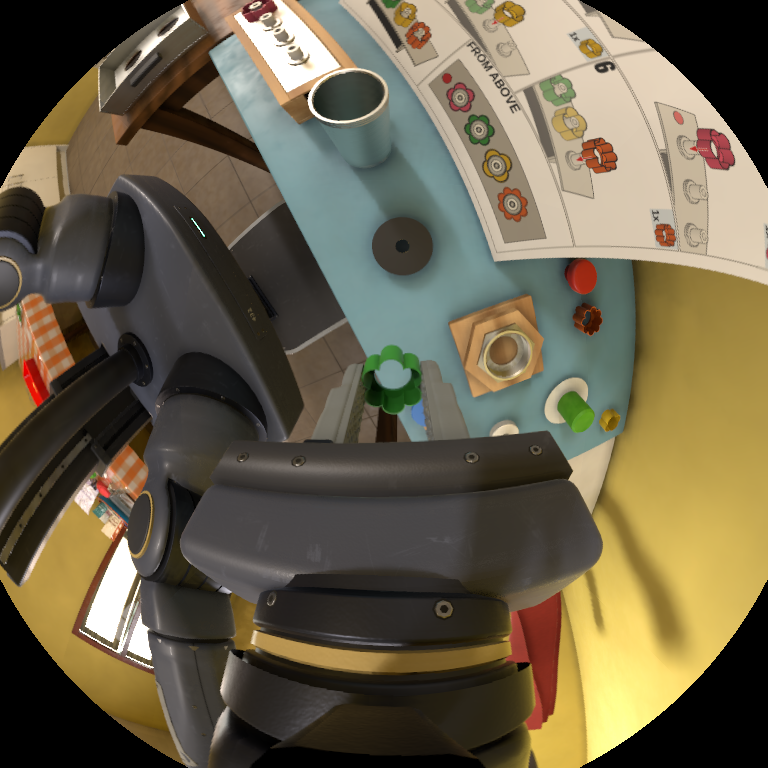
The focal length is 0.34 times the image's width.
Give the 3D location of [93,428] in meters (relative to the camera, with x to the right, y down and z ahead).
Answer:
(-0.436, 0.067, 0.207)

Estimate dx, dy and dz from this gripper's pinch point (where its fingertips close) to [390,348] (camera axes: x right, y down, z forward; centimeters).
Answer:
(-0.2, -1.6, -1.1)

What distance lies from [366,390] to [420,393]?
1.26 inches

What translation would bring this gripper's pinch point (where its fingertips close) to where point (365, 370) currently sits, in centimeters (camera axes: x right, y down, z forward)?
(-1.6, -0.3, -1.8)

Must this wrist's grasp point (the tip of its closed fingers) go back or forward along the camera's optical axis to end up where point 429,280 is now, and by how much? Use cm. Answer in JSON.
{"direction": "forward", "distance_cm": 8.7}

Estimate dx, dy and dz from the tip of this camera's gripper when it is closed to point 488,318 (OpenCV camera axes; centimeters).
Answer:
(10.4, -6.3, 8.7)

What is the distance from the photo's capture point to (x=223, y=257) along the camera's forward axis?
0.25 metres

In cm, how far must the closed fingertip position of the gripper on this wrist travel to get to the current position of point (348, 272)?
14.6

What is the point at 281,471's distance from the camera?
0.07 m

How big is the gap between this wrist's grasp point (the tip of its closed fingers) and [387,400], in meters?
0.02

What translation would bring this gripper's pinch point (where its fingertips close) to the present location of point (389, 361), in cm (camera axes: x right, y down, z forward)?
(0.1, -2.1, 13.6)

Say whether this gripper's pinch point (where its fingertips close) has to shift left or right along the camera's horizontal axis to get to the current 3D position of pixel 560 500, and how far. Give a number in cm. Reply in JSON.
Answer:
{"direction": "right", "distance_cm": 3.8}

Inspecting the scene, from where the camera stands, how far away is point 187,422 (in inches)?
8.05

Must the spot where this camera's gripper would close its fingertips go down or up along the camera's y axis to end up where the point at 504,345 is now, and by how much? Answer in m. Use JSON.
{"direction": "up", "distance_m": 0.038}

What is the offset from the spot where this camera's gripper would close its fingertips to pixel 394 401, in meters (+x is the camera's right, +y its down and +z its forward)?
(0.001, 0.016, 0.005)

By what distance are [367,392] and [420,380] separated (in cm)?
3.5

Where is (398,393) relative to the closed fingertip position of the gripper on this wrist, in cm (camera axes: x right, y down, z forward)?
(0.4, 1.1, 0.6)

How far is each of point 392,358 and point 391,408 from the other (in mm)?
37

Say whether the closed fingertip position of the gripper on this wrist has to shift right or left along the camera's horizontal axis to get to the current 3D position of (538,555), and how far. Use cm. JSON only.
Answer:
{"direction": "right", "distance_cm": 2.7}

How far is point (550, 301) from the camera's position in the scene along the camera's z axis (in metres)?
0.25
